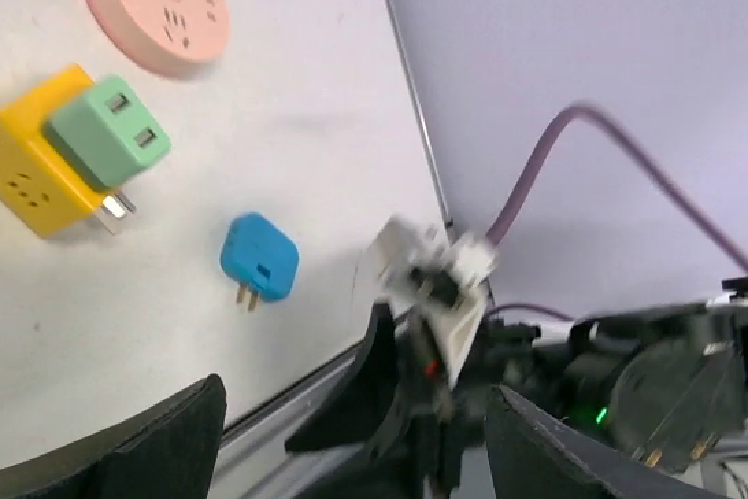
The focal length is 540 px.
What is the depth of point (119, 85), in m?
0.245
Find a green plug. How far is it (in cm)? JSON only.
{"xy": [104, 130], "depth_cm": 24.0}
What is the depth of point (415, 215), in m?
0.677
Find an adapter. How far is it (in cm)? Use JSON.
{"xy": [259, 258], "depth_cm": 42.5}
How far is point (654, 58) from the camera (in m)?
0.621
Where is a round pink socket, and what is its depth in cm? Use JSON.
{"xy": [174, 37], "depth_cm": 36.5}
